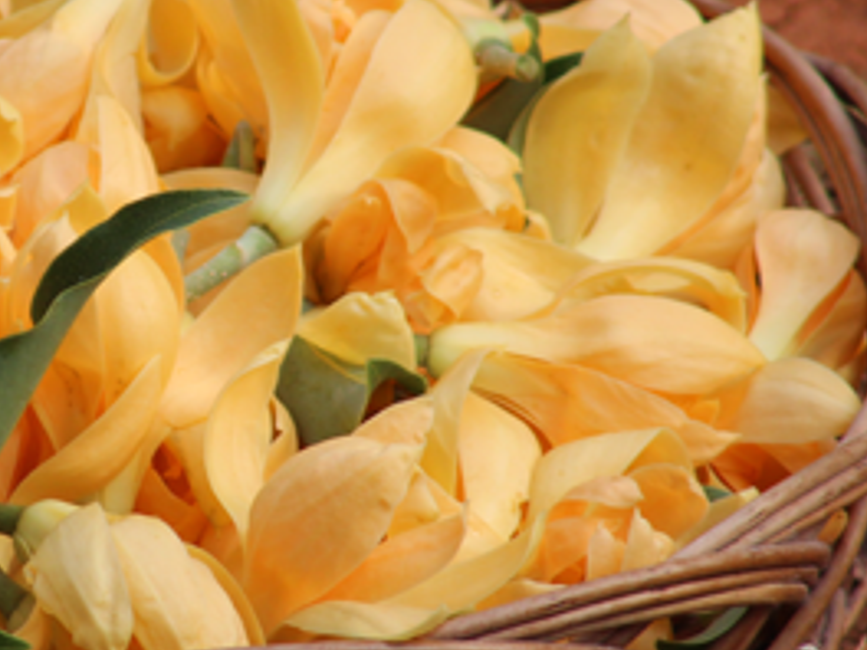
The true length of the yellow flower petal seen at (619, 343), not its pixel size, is 5.1 centimetres.
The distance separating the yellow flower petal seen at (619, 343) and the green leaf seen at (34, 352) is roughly 10.1 centimetres.
